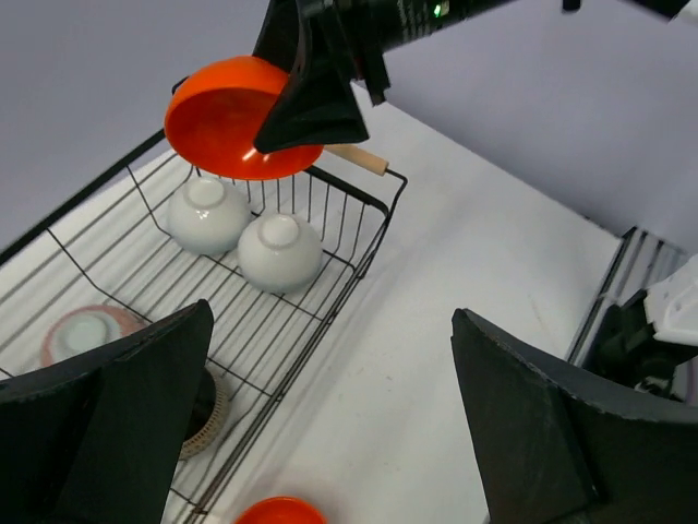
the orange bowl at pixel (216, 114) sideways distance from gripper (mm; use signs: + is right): -96
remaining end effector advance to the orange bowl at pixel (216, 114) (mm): 211
